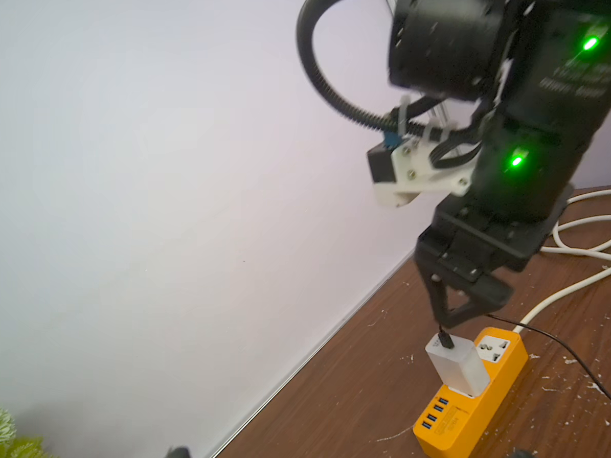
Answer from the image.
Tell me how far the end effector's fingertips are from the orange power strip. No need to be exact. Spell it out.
Two hundred eighty-seven millimetres.
